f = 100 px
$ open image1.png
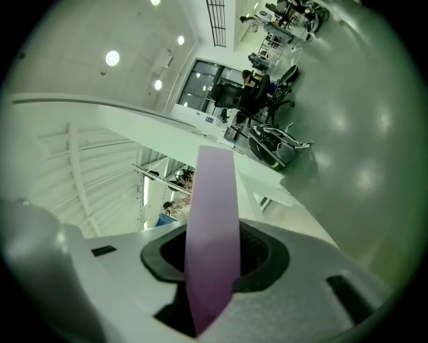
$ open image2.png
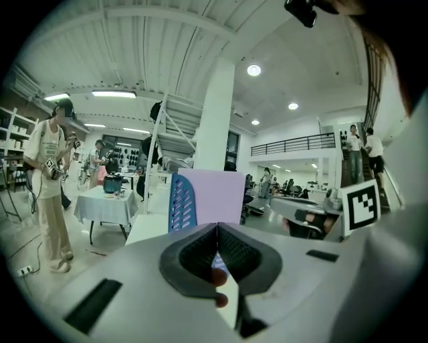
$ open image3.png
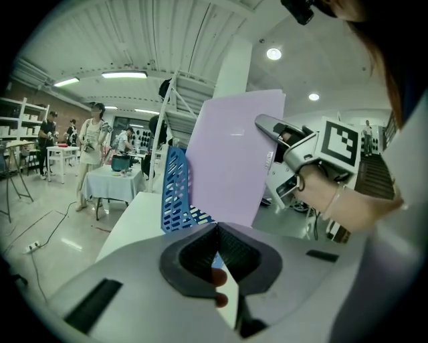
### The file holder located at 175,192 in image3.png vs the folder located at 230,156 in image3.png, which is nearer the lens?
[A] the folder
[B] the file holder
A

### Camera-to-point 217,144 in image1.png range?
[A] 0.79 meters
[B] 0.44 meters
A

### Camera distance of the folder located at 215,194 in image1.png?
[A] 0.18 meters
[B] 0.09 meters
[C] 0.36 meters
B

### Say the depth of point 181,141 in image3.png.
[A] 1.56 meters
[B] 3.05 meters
A

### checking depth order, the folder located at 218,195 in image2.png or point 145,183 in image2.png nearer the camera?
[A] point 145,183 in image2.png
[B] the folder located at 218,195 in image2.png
B

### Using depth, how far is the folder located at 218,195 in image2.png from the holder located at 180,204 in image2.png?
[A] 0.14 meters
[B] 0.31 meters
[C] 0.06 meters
A

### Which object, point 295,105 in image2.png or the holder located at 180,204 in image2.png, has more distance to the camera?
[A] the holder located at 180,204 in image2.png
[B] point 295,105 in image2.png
B

